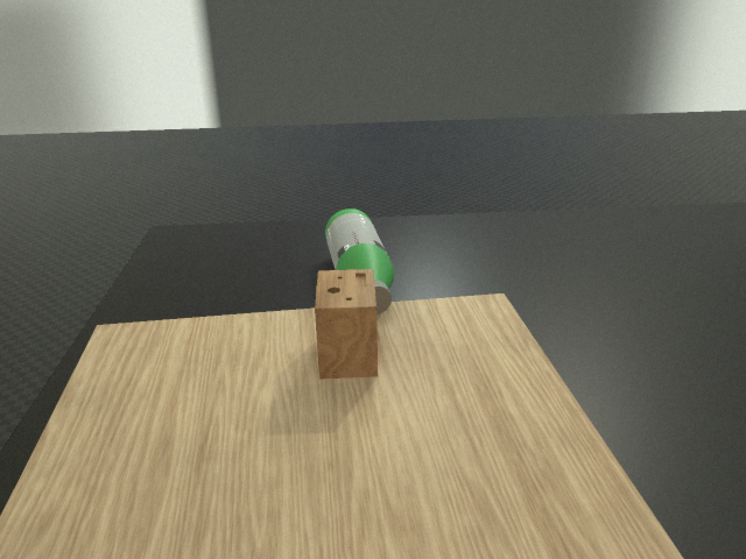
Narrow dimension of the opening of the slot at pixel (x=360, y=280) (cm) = 1 centimetre
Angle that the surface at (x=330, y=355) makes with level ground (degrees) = 90°
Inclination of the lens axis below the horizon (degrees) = 26°
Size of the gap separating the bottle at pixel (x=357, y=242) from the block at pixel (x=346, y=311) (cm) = 1 centimetre
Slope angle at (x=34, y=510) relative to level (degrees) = 0°
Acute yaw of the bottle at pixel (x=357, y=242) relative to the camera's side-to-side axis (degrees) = 80°
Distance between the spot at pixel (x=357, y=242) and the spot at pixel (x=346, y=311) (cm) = 16 centimetres
